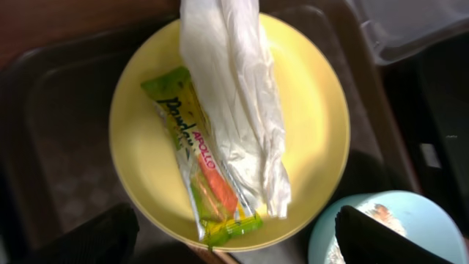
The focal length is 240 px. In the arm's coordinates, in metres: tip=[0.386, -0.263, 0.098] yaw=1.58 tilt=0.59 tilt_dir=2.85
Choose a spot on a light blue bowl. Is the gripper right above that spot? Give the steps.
Light blue bowl: pixel (432, 230)
Going straight down, the gripper lands at: (211, 188)
Gap right in the picture: about 0.180 m
Gap up in the picture: about -0.035 m
Picture right, in the arm's axes = (cos(yaw), sin(yaw)) = (cos(1.58), sin(1.58)) = (-0.009, 1.000)
Picture up, in the arm's axes = (-sin(yaw), cos(yaw)) = (-1.000, -0.009)
Move = gap right * picture right + gap up * picture up = 0.180 * (-0.009, 1.000) + (-0.035) * (-1.000, -0.009) = (0.033, 0.180) m
Target = tip + move = (0.386, -0.263) + (0.033, 0.180) = (0.419, -0.083) m
Length of the move = sqrt(0.033^2 + 0.180^2) = 0.183 m
Lined up (within 0.02 m)? 0.183 >= 0.02, so no
